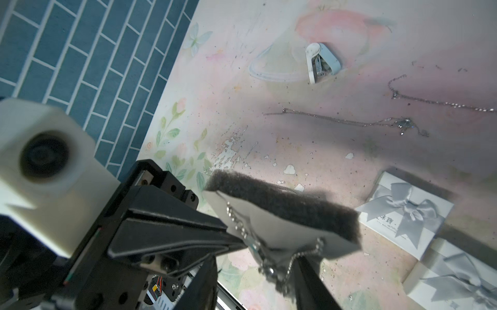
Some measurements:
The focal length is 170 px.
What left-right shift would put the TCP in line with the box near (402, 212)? 19.1 cm right
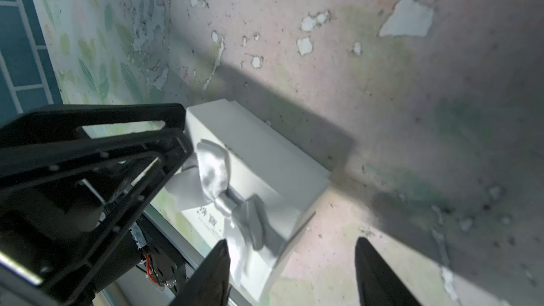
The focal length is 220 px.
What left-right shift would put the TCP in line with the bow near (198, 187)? 5.3 cm left
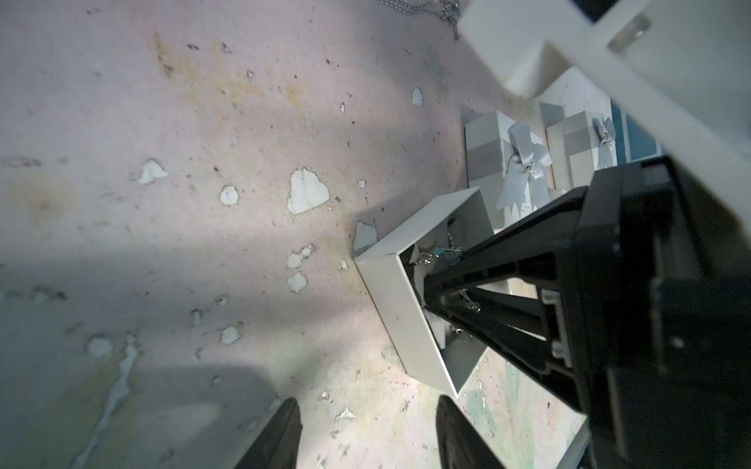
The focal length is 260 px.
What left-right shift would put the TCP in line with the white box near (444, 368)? 3.5 cm right
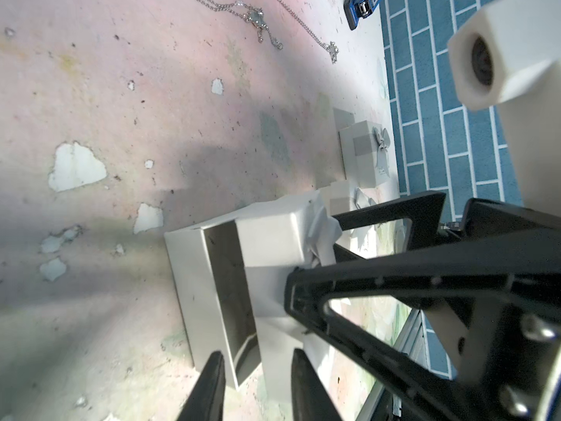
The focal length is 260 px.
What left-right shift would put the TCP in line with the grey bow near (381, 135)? 15.6 cm right
